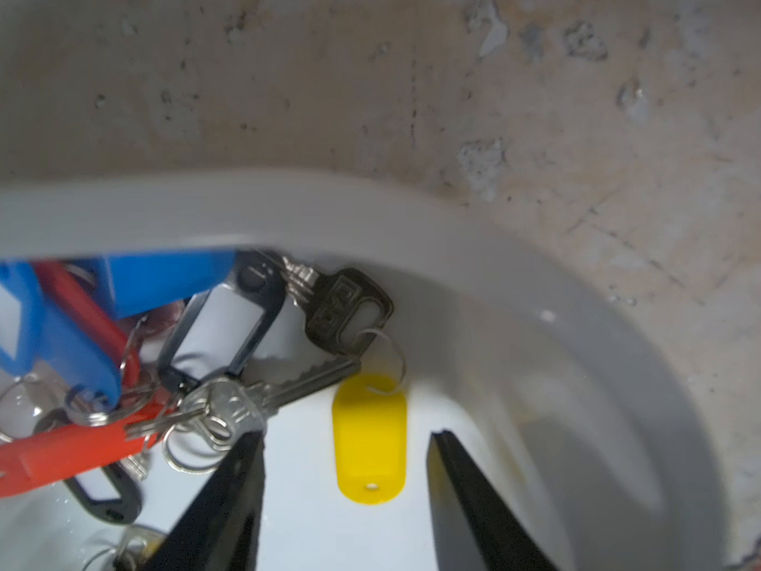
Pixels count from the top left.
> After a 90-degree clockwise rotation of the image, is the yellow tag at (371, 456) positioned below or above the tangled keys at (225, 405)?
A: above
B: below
B
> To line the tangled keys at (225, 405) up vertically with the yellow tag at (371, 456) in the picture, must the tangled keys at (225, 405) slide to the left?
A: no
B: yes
A
